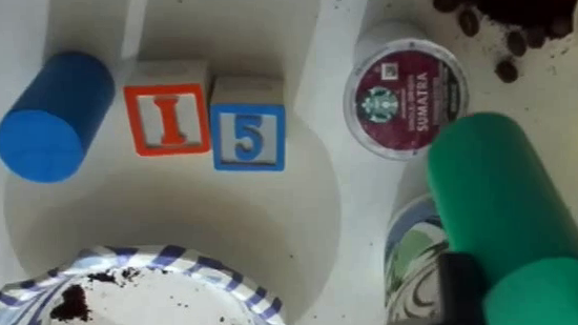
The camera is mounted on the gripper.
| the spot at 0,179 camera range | 361 mm. |
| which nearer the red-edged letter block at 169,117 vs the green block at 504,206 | The green block. |
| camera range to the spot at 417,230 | 331 mm. |
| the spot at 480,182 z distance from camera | 175 mm. |
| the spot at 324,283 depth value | 385 mm. |
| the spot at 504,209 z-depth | 164 mm. |
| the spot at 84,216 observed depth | 369 mm. |
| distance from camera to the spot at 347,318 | 394 mm. |
